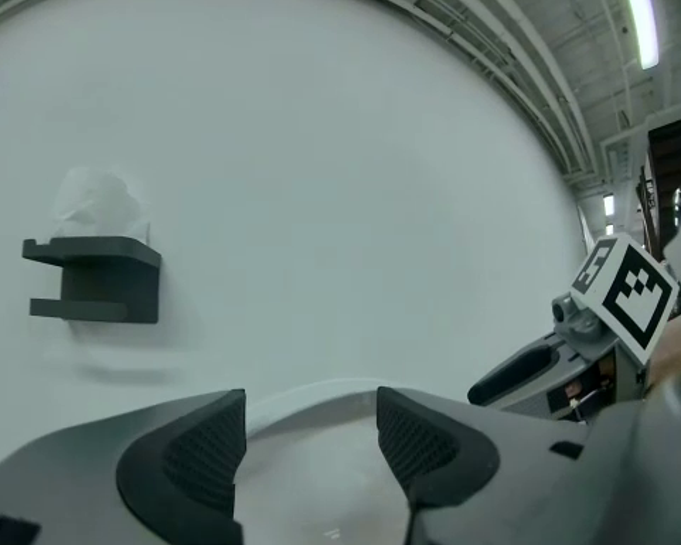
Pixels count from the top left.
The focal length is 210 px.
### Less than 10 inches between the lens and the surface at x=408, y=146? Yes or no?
No.

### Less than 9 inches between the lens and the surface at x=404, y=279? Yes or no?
No.

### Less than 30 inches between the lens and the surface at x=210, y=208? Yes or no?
Yes.

